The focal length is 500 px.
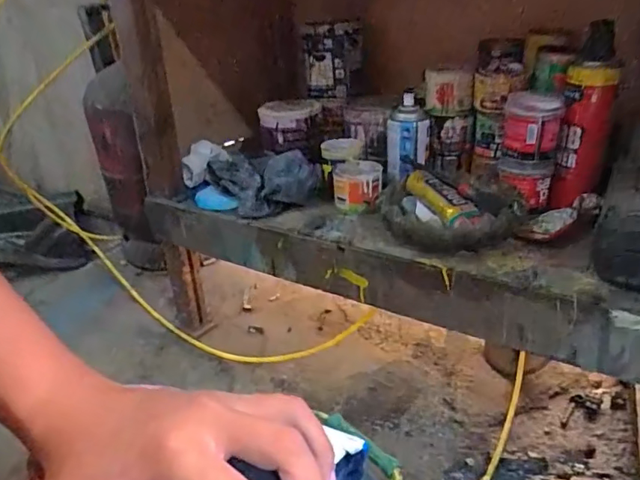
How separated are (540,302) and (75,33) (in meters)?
1.462

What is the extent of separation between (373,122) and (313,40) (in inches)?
7.28

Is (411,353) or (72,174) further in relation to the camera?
(72,174)

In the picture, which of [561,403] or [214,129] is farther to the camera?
[214,129]

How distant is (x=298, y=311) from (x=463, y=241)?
525 millimetres

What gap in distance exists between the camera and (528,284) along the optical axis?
52.7 cm

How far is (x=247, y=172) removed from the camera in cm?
80.2

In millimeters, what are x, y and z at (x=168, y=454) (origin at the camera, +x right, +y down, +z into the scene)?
(-69, 98, 229)

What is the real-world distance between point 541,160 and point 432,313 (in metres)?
0.254

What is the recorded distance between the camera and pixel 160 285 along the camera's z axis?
1196 mm

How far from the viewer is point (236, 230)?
751mm

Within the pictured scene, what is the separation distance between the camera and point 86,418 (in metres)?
0.262

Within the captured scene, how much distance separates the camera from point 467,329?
0.589 metres

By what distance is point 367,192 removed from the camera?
28.15 inches

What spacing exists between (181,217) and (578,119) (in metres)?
0.592

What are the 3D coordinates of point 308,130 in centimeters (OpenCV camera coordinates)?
(-1.9, -17.5, 79.5)

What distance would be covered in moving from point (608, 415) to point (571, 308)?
1.145ft

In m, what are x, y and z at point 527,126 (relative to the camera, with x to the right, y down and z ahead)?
(0.265, -0.146, 0.629)

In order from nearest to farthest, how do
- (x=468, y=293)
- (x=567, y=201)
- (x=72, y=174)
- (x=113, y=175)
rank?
(x=468, y=293), (x=567, y=201), (x=113, y=175), (x=72, y=174)

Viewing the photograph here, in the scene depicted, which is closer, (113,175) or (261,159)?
(261,159)

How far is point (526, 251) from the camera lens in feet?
1.907

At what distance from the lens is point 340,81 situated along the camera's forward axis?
2.841 feet

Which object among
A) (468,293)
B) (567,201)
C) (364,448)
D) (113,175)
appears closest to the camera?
(364,448)
